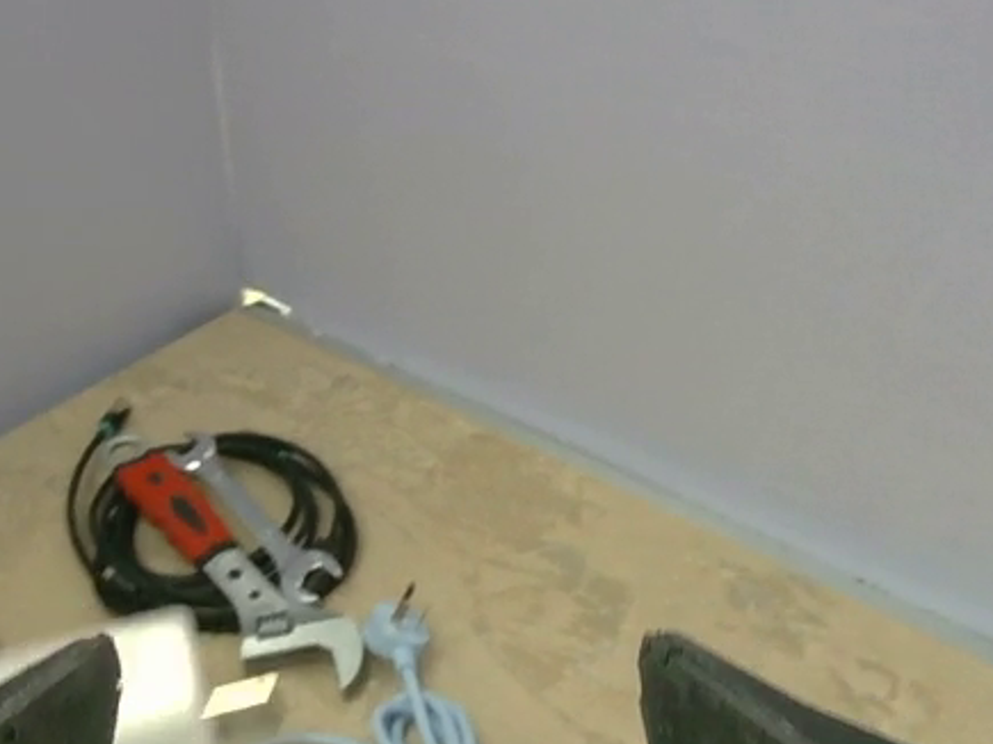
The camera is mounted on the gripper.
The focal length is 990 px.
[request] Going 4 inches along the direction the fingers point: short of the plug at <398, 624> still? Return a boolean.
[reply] True
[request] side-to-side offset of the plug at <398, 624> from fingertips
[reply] 0.2 inches right.
